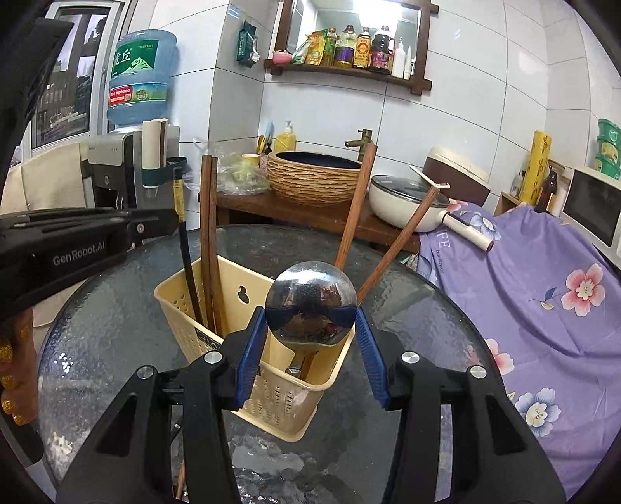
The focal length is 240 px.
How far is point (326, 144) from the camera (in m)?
1.063
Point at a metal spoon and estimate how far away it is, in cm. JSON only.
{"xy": [311, 303], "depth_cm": 11.5}
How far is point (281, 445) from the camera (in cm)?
18.9
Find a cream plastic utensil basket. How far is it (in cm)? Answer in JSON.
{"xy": [281, 406], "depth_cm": 14.8}
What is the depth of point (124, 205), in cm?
67.0
